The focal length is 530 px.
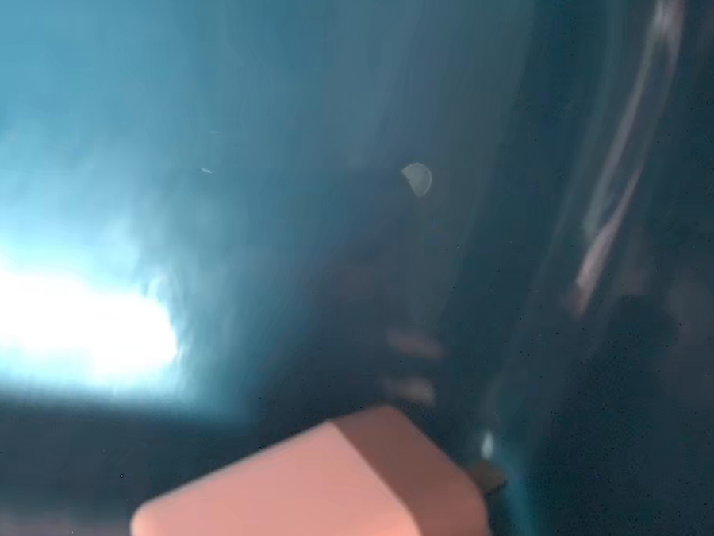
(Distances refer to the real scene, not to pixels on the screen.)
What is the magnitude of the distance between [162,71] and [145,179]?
0.017 m

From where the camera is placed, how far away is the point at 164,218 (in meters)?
0.092

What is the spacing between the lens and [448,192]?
0.318 ft

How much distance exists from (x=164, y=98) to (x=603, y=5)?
7.1 centimetres

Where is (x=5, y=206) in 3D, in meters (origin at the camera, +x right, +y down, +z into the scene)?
(-0.061, -0.010, 0.088)

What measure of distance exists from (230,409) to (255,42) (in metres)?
0.066

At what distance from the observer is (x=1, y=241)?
3.54 inches

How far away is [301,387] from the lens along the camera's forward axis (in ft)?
0.357

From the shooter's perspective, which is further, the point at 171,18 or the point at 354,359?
the point at 354,359

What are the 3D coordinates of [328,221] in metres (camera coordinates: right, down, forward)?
(-0.006, -0.008, 0.096)

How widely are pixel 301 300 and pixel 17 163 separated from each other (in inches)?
2.10

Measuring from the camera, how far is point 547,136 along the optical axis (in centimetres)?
9.6

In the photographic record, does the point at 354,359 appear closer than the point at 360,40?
No

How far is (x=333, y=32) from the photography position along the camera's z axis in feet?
0.279

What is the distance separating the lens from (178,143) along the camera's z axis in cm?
8.8

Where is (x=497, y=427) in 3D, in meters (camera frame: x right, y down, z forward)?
(0.030, 0.032, 0.118)

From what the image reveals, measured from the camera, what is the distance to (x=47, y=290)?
0.094 metres

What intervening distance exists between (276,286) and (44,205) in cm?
4.3

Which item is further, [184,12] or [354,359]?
[354,359]

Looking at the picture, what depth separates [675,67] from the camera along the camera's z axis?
95mm

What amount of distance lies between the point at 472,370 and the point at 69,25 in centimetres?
9.3
